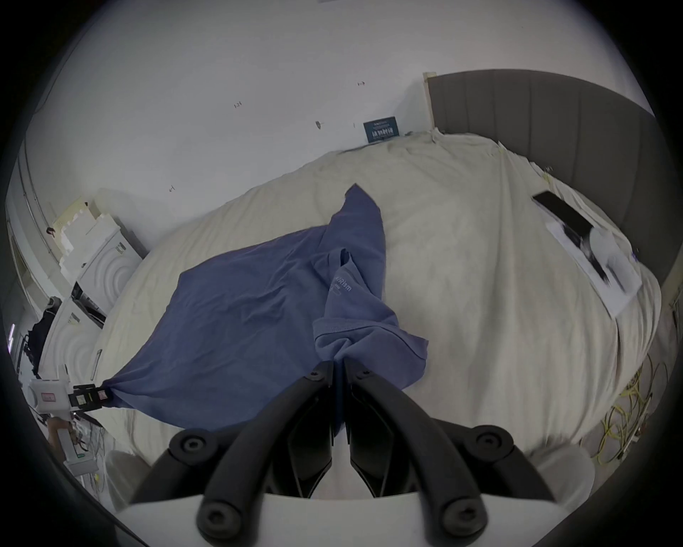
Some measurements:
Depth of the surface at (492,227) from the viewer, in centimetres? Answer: 27
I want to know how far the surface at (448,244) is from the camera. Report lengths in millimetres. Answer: 279
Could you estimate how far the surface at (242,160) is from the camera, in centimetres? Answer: 90
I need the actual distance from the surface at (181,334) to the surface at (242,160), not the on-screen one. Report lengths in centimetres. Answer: 97
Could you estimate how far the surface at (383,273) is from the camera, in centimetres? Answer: 28
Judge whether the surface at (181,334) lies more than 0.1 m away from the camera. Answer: Yes.
